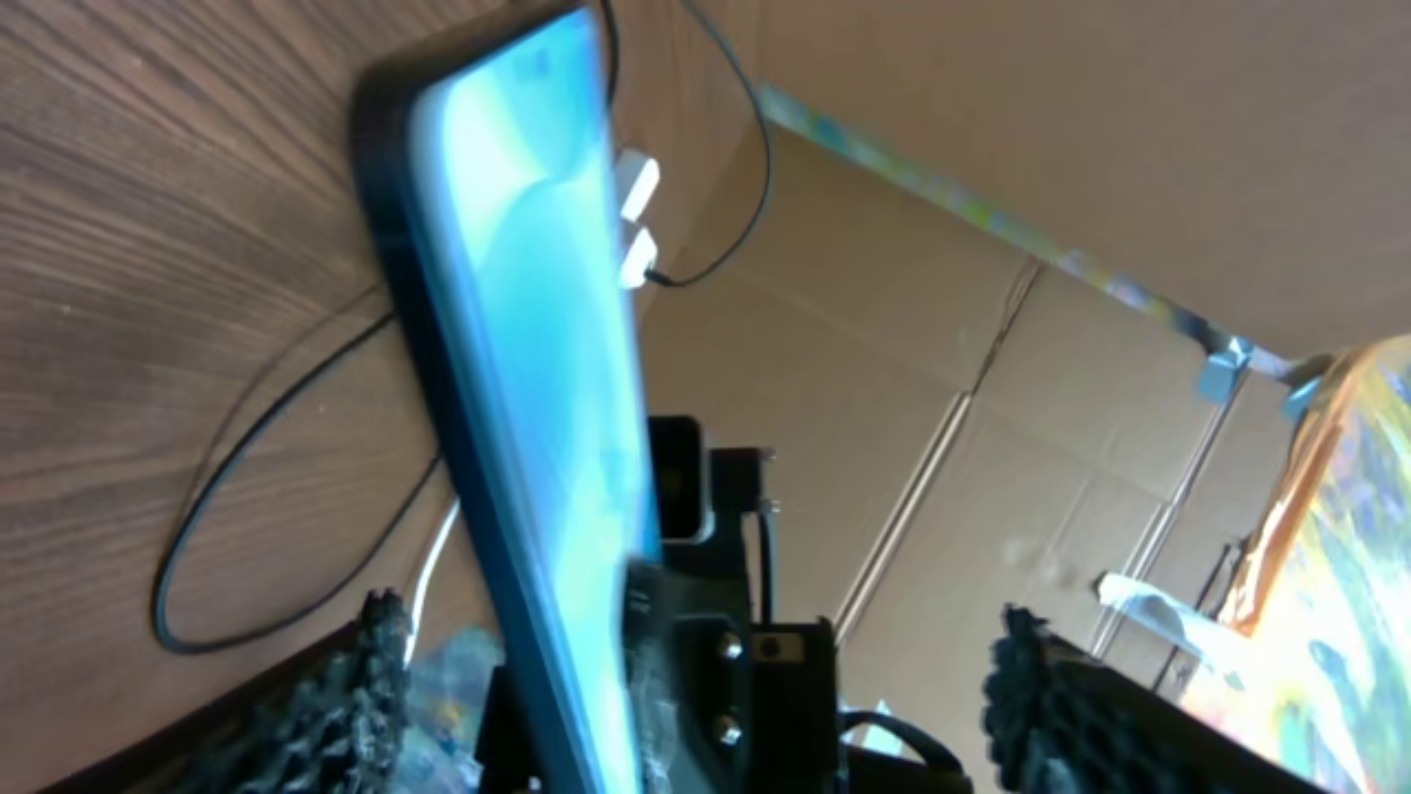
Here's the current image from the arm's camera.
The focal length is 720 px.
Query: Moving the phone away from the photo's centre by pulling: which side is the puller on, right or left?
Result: left
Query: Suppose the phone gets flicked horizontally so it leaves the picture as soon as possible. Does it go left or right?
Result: left
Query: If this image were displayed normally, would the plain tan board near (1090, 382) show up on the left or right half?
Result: right
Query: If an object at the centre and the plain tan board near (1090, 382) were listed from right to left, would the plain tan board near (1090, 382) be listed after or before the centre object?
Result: before
